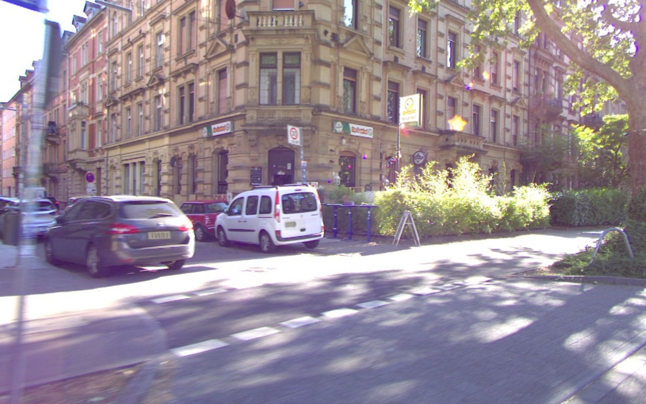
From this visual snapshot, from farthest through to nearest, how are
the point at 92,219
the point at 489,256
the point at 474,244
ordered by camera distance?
the point at 474,244, the point at 489,256, the point at 92,219

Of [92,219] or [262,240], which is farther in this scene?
[262,240]

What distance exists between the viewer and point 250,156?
20126 mm

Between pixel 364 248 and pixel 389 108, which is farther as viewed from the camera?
pixel 389 108

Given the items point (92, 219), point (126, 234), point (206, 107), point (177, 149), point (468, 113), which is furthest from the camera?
point (468, 113)

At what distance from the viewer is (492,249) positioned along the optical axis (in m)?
13.5

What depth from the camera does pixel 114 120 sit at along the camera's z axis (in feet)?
107

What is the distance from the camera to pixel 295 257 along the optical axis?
35.6 feet

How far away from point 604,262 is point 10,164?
3030 inches

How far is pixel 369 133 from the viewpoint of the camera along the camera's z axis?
72.7 feet

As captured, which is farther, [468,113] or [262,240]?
[468,113]

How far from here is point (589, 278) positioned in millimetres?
9116

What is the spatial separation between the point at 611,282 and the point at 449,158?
63.4ft

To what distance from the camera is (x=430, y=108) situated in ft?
86.2

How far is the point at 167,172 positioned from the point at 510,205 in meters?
18.0

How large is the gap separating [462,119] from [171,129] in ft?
56.8

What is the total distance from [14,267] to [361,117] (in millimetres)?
16325

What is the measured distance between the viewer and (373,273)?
341 inches

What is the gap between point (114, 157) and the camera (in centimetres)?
3276

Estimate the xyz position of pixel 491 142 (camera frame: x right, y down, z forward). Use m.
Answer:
(10.84, -3.71, 30.67)

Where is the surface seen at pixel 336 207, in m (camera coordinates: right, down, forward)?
(0.44, 0.20, 16.35)

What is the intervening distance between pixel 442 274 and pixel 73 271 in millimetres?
6770

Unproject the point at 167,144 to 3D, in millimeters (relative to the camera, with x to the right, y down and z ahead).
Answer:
(-9065, -3214, 25983)
